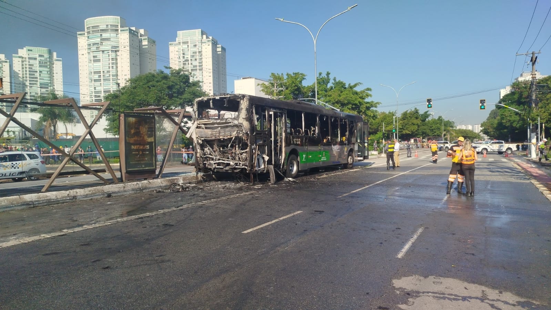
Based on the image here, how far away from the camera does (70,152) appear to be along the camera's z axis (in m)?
10.9

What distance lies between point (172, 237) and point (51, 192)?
214 inches

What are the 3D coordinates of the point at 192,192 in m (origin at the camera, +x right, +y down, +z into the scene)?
(-2.54, 1.16, 11.82)

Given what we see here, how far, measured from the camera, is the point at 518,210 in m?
8.95

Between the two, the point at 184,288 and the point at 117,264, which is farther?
the point at 117,264

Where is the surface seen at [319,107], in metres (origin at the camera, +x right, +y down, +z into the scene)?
(2.12, -2.29, 18.38)

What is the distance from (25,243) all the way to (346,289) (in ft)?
16.6

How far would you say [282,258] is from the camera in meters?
5.27

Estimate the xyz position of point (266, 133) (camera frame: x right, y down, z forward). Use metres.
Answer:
(-0.33, -0.76, 13.60)

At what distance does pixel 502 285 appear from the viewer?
14.3 feet

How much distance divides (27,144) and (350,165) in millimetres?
15309

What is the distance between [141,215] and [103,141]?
6997 mm

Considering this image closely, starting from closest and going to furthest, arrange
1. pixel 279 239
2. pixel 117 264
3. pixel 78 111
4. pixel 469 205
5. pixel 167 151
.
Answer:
pixel 117 264
pixel 279 239
pixel 469 205
pixel 78 111
pixel 167 151

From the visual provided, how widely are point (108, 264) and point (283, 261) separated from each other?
7.46 ft

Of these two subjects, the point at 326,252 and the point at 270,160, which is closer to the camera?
the point at 326,252

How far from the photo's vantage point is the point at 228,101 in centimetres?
1324

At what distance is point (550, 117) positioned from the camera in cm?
2484

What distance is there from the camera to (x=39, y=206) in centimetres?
953

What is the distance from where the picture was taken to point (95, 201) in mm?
10297

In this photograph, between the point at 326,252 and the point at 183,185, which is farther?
the point at 183,185

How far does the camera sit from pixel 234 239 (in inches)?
245

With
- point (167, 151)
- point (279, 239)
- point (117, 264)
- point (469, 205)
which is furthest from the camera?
point (167, 151)

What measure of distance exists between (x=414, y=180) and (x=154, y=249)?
39.3ft
